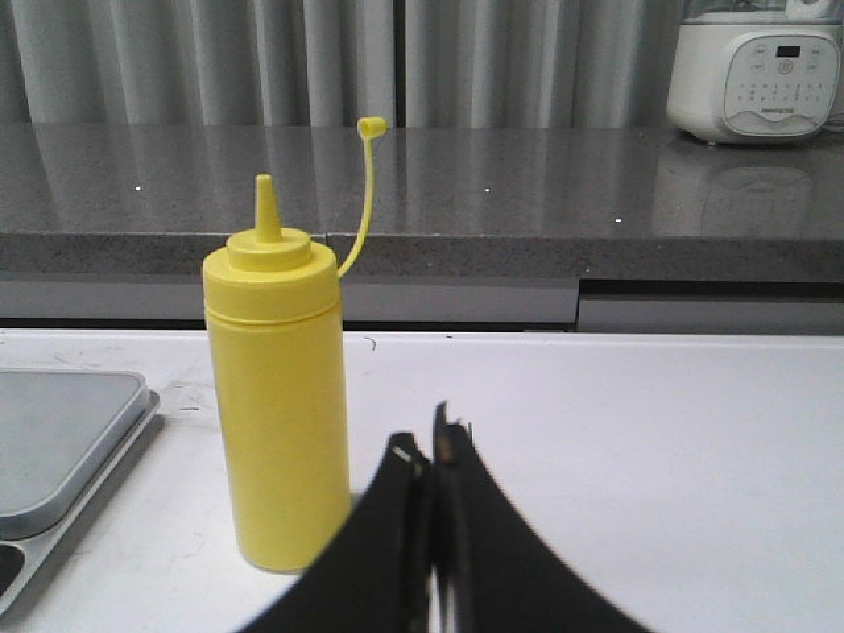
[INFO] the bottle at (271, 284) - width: 6 centimetres.
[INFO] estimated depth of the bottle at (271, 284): 28 centimetres.
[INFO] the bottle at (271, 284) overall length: 20 centimetres.
